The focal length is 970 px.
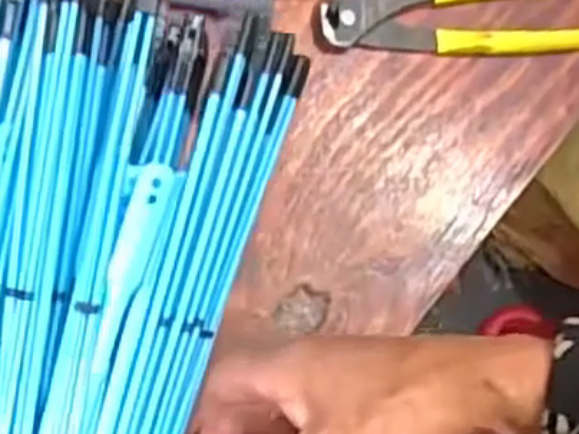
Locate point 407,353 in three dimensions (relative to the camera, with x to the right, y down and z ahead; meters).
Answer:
(0.046, 0.053, 0.374)

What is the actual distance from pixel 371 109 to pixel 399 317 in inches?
5.05

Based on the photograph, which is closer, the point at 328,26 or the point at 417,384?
the point at 417,384

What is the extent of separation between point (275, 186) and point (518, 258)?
2.959 ft

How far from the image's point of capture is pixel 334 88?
59.5 cm

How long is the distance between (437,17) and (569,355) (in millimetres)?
312

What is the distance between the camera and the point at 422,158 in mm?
599

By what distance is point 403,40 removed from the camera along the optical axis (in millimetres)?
601

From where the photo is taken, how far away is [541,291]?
1.41 m

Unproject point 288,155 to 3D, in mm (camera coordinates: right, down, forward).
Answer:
(0, -37, 588)

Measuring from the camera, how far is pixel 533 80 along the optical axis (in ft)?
2.00

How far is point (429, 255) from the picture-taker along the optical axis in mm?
593

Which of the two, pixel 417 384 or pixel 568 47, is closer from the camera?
pixel 417 384

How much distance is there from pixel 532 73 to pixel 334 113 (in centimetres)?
13.1

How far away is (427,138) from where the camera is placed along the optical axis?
0.60m

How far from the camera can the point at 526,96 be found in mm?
609

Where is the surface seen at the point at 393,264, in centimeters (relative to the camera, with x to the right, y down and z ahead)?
(6.3, 2.9, 58.8)

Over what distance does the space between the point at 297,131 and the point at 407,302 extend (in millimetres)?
123

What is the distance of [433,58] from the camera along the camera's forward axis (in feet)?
1.99

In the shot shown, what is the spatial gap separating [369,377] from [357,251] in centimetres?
21.3

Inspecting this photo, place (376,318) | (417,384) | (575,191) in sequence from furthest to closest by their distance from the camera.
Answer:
1. (575,191)
2. (376,318)
3. (417,384)

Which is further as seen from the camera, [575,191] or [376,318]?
[575,191]

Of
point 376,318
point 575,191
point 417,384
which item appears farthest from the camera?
point 575,191
